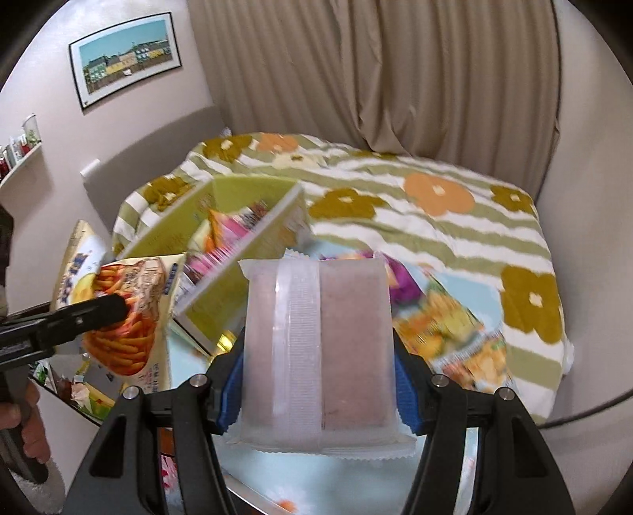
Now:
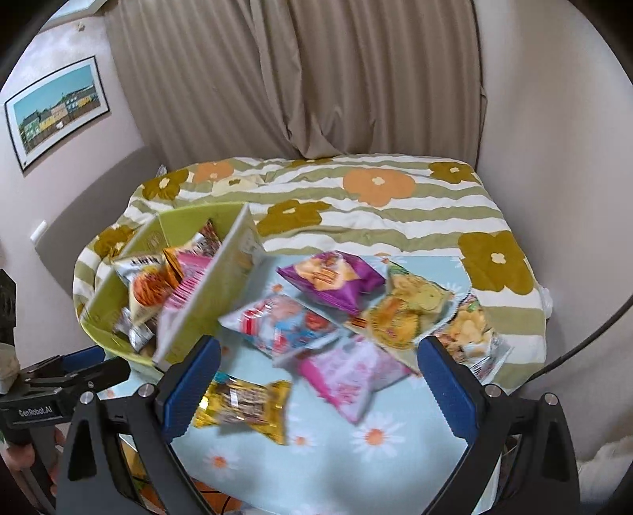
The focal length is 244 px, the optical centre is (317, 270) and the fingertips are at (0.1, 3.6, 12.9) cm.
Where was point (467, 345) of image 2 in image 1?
[481, 381]
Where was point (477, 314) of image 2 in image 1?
[500, 353]
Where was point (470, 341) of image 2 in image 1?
[484, 378]
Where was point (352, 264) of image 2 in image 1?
[394, 270]
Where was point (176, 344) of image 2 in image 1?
[199, 303]
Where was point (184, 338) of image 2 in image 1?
[208, 299]
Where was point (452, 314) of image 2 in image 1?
[476, 346]
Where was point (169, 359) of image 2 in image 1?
[190, 315]
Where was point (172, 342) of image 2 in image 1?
[196, 300]
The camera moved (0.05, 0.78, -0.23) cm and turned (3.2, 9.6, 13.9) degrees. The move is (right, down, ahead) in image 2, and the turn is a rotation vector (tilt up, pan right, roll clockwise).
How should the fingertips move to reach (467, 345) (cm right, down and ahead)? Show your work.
In image 1: (481, 381)
Lens distortion: too large to triangulate
Depth by eye ≈ 22.8 cm
Right of the camera ≈ 17.0 cm
Down from the camera ≈ 8.4 cm
From the fingertips = (right, down, depth) - fingertips = (17.0, 8.4, 22.8) - (0.1, 3.6, 12.9) = (16.9, 4.8, 9.9) cm
Between the fingers? no
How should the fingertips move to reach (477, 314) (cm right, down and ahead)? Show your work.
In image 1: (500, 353)
Lens distortion: too large to triangulate
Depth by eye ≈ 25.0 cm
Right of the camera ≈ 19.7 cm
Down from the camera ≈ 5.3 cm
From the fingertips = (right, down, depth) - fingertips = (19.7, 5.3, 25.0) - (0.1, 3.6, 12.9) = (19.6, 1.7, 12.1) cm
Between the fingers? no
